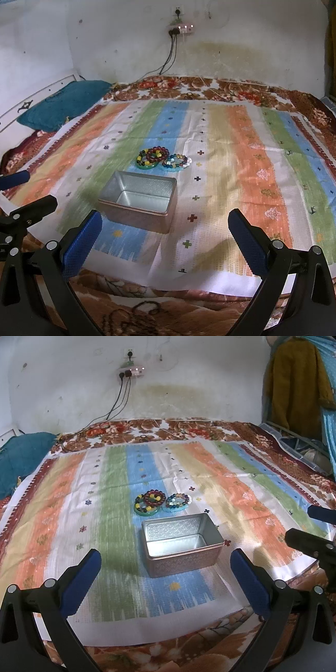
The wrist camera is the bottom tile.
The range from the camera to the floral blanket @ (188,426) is 0.982 m.
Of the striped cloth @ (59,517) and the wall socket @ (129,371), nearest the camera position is the striped cloth.
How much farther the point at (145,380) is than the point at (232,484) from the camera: 0.270 m.
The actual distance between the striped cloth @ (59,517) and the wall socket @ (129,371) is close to 0.908 m.
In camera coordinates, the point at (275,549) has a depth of 0.323 m.
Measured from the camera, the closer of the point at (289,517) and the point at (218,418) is the point at (289,517).
